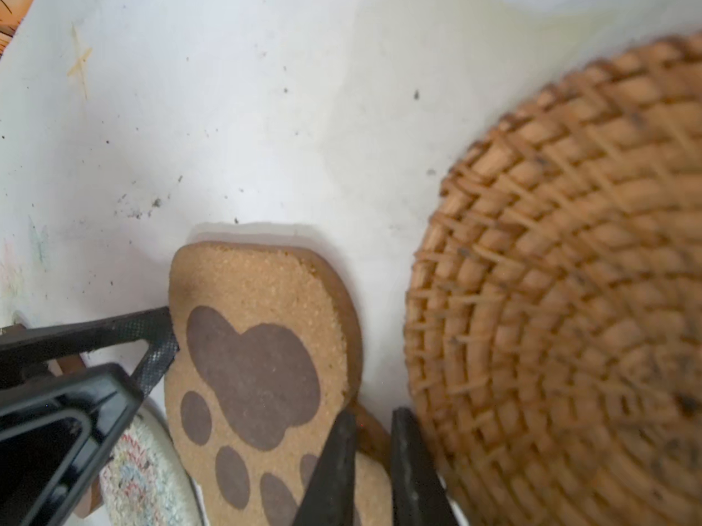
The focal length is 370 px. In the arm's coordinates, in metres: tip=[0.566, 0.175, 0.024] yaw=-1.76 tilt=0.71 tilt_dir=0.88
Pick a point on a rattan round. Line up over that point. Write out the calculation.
Rattan round: at (662, 321)
Spot straight below the gripper: (375, 423)
Offset right in the image ≈ 0.055 m
Offset up in the image ≈ 0.040 m
Image right, in the arm's axes = (cos(yaw), sin(yaw)) = (cos(-1.76), sin(-1.76)) = (-0.188, -0.982)
Image up, in the arm's axes = (-sin(yaw), cos(yaw)) = (0.982, -0.188)
Move = offset right * image right + offset up * image up = 0.055 * (-0.188, -0.982) + 0.040 * (0.982, -0.188) = (0.029, -0.062) m
Goal = tip + move = (0.566, 0.175) + (0.029, -0.062) = (0.595, 0.113) m
Distance to move = sqrt(0.029^2 + (-0.062)^2) = 0.068 m
Already lined up (within 0.02 m)? 0.068 >= 0.02, so no
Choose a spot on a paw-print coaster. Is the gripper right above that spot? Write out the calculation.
Paw-print coaster: at (261, 384)
Spot straight below the gripper: (375, 423)
Offset right in the image ≈ -0.040 m
Offset up in the image ≈ -0.003 m
Image right, in the arm's axes = (cos(yaw), sin(yaw)) = (cos(-1.76), sin(-1.76)) = (-0.188, -0.982)
Image up, in the arm's axes = (-sin(yaw), cos(yaw)) = (0.982, -0.188)
Move = offset right * image right + offset up * image up = -0.040 * (-0.188, -0.982) + (-0.003) * (0.982, -0.188) = (0.005, 0.040) m
Goal = tip + move = (0.566, 0.175) + (0.005, 0.040) = (0.571, 0.215) m
Distance to move = sqrt(0.005^2 + 0.040^2) = 0.040 m
Lined up (within 0.02 m)? 0.040 >= 0.02, so no
